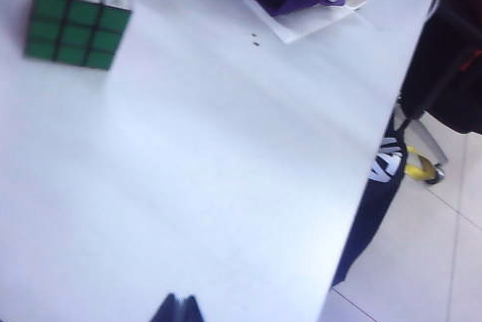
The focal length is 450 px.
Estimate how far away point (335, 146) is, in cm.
37.5
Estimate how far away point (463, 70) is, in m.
1.202
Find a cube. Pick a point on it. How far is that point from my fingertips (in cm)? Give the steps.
Where the fingertips would meet: at (180, 302), depth: about 9.5 cm
Cube: at (80, 12), depth: about 26.9 cm
Ahead = object depth - fingertip depth = 26.9 - 9.5 = 17.4 cm
Right of the fingertips: about -7.6 cm
Down from the fingertips: about -10.3 cm
Total distance = sqrt(ahead^2 + right^2 + down^2) = sqrt(17.4^2 + (-7.6)^2 + (-10.3)^2) = 21.6 cm
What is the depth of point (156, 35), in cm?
35.8
